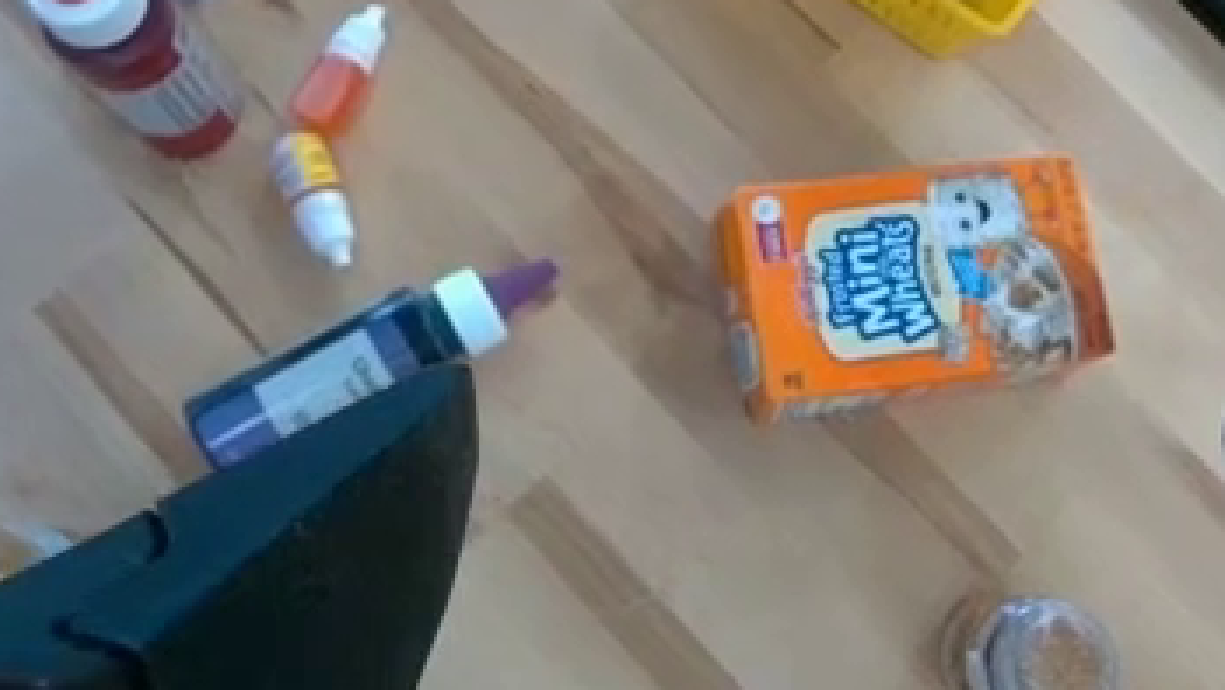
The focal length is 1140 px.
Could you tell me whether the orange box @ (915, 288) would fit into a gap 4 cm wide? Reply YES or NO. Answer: NO
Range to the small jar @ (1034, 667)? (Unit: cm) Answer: 33 cm
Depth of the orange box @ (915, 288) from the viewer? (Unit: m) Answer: 0.38 m
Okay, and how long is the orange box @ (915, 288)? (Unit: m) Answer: 0.12 m
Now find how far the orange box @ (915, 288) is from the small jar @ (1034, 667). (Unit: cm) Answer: 12 cm
